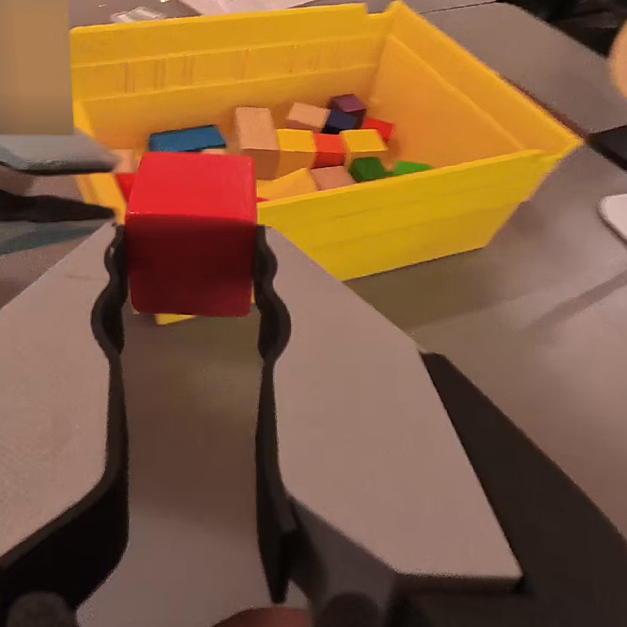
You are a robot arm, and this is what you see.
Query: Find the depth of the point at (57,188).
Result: Around 42.7cm.
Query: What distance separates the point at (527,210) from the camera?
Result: Around 54.2cm.
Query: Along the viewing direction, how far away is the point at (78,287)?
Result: Around 10.2cm.
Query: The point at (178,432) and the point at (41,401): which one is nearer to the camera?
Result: The point at (41,401).
